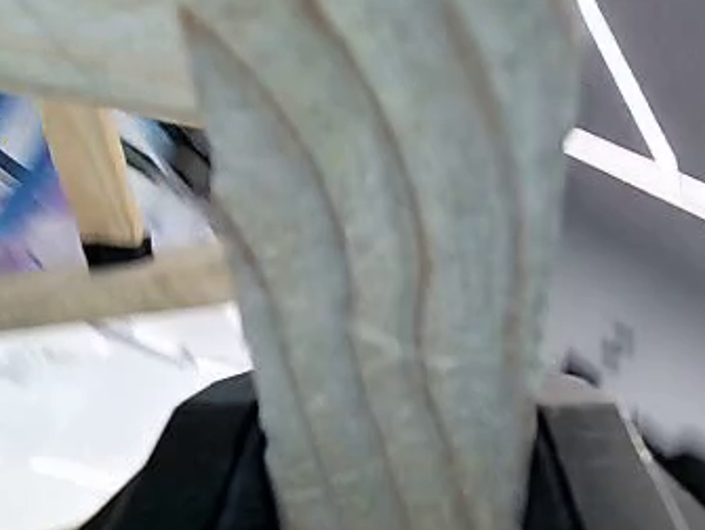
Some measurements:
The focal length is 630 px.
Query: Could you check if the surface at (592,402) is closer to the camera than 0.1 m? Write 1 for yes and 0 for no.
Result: 1
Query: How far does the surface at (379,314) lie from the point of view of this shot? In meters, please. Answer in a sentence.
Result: From the viewpoint of this photo, the surface at (379,314) is 0.060 m away.
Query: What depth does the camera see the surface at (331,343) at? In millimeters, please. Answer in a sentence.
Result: From the lens, the surface at (331,343) is about 61 mm away.
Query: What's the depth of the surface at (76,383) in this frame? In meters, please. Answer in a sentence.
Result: In camera coordinates, the surface at (76,383) has a depth of 0.500 m.
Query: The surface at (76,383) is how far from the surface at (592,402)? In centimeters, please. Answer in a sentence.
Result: The direct distance between the surface at (592,402) and the surface at (76,383) works out to 50.1 cm.
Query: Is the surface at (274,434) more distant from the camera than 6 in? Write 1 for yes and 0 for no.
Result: 0
